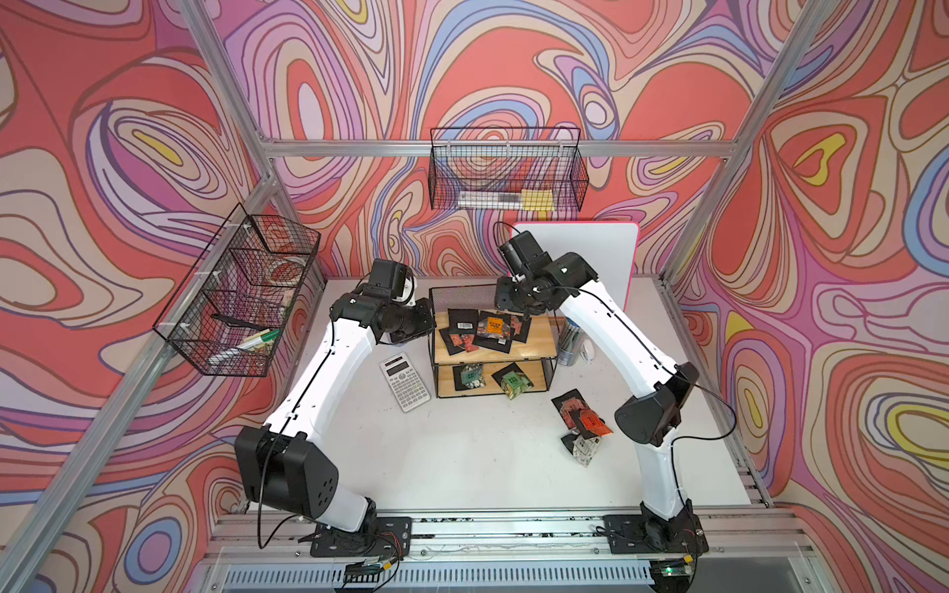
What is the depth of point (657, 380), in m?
0.500
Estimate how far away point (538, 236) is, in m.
0.962
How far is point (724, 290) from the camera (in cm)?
97.8
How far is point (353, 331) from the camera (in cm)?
52.3
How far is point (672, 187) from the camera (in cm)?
101.8
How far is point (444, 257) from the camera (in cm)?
121.0
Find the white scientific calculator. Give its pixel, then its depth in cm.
(403, 379), 97.1 cm
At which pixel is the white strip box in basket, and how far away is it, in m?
(468, 201), 0.836 m
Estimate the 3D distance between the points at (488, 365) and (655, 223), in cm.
67.5
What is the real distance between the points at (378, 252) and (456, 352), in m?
0.524
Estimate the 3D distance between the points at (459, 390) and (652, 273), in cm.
80.2
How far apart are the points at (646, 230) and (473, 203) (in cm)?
60.9
